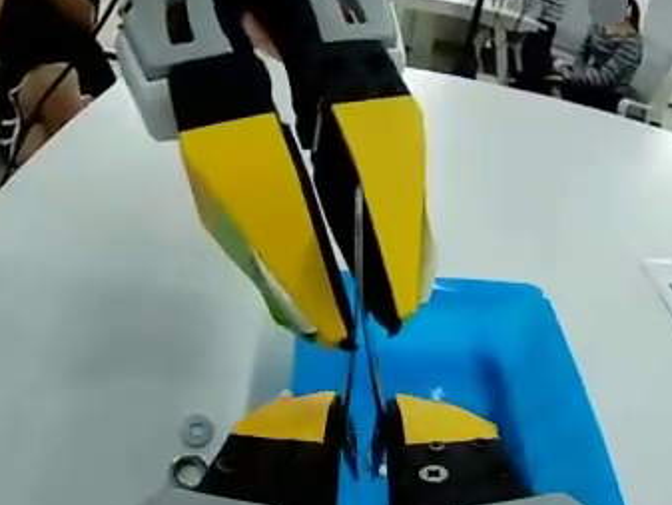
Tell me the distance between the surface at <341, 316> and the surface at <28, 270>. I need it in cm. approx. 25.4cm
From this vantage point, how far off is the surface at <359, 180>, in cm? approx. 8.2cm
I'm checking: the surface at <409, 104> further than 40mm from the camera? yep
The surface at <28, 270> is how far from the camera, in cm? approx. 22.4cm
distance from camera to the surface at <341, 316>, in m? approx. 0.072m
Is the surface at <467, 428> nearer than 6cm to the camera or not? nope
